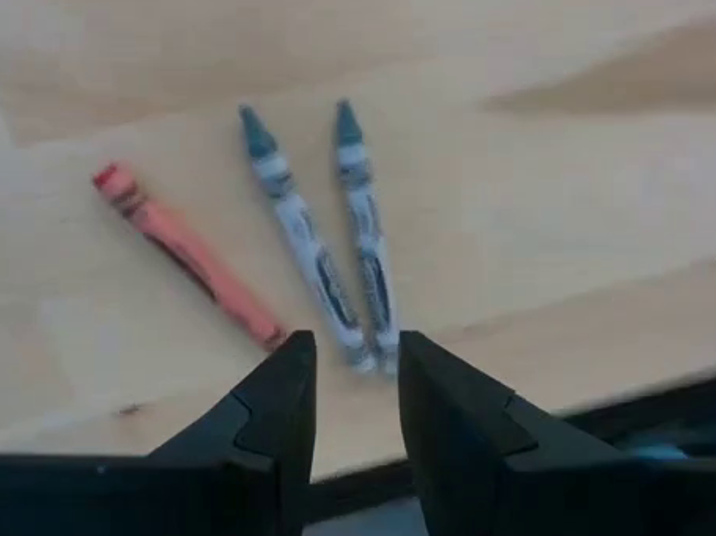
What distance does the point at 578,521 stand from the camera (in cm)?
4.8

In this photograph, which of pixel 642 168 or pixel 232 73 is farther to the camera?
pixel 642 168

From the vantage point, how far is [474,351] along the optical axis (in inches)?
7.40

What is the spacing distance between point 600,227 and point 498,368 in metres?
0.06

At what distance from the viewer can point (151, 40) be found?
0.13 meters

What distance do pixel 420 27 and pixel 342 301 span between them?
0.08 m

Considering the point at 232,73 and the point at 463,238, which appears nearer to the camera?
the point at 232,73

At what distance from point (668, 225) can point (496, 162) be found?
0.07m

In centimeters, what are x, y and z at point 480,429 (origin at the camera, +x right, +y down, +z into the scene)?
(1.5, 2.1, 6.6)

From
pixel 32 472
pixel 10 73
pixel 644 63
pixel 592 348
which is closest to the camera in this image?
pixel 32 472

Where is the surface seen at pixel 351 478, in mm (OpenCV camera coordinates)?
(-3, 82, 198)

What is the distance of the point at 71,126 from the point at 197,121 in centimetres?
3.4

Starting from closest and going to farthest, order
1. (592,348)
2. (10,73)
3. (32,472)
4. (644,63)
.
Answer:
(32,472), (10,73), (644,63), (592,348)

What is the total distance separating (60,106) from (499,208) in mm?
133

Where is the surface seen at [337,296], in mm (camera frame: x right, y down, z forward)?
(-7, 9, 164)

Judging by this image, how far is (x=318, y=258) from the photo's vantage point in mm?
159

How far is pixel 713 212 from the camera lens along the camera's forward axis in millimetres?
187

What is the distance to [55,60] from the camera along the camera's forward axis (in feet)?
0.41

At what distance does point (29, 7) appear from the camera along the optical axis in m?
0.12

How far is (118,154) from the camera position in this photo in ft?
0.45

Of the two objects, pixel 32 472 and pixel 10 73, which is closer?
pixel 32 472

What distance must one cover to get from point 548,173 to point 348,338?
0.273 feet

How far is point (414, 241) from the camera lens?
0.17m
